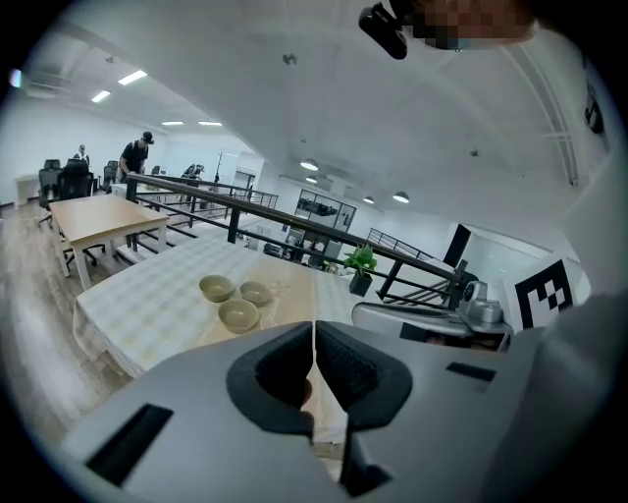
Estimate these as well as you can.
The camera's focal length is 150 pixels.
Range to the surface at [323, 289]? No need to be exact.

About 765 mm.

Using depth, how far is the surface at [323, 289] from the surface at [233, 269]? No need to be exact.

About 462 mm.

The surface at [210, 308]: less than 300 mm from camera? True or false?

False.

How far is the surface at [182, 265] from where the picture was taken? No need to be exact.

About 518 mm.

